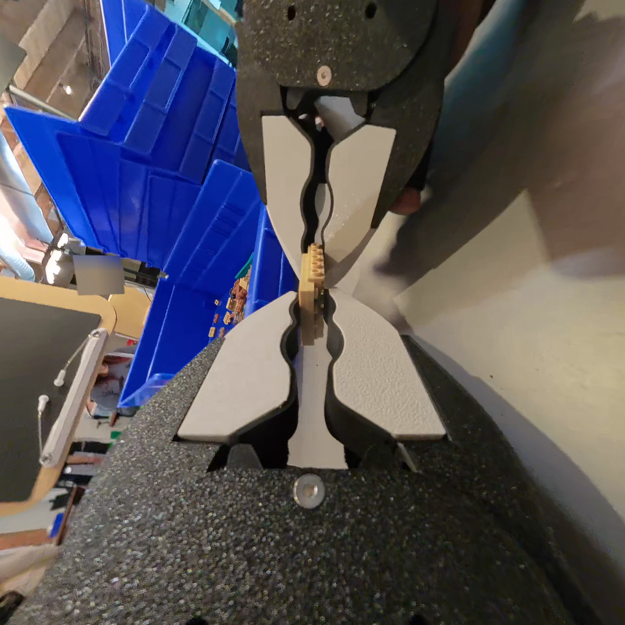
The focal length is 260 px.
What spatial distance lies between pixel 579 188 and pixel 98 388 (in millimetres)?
2541

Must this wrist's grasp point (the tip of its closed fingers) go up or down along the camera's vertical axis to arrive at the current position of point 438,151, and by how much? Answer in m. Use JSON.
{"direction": "up", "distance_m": 0.093}

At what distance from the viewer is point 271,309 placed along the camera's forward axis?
11.0 cm

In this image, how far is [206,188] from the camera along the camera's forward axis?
28.1 cm

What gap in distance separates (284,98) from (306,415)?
192 mm

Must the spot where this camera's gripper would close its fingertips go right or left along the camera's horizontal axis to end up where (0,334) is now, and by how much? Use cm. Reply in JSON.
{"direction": "left", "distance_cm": 49.5}

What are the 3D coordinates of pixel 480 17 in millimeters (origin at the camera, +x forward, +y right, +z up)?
(119, 76, 133)

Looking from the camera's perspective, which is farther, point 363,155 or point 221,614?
point 363,155

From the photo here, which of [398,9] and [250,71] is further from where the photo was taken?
[250,71]

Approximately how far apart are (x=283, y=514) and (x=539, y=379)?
10.3cm

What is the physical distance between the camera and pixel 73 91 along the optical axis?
16.225 ft

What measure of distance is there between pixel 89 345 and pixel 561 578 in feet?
1.892

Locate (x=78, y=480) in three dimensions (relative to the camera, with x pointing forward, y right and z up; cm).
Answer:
(290.2, -259.2, -186.0)

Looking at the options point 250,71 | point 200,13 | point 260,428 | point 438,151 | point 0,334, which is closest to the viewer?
point 260,428

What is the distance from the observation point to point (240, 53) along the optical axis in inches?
4.50

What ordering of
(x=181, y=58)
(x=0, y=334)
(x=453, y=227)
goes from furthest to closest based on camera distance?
(x=0, y=334) → (x=181, y=58) → (x=453, y=227)

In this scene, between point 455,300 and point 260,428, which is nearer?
point 260,428

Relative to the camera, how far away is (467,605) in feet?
0.123

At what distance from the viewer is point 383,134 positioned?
0.109 meters

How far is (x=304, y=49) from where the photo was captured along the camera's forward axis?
0.102 meters

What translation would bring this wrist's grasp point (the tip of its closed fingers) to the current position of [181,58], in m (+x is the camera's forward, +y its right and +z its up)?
(0.168, -0.156, 0.292)

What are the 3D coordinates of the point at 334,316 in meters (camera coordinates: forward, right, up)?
(0.105, 0.009, -0.002)

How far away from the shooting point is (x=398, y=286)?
162 millimetres

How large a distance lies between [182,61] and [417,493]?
45.8 cm

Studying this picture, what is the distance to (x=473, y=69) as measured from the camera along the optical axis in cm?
16.3

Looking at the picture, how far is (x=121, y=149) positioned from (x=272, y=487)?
0.339 meters

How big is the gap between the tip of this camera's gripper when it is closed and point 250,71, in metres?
0.104
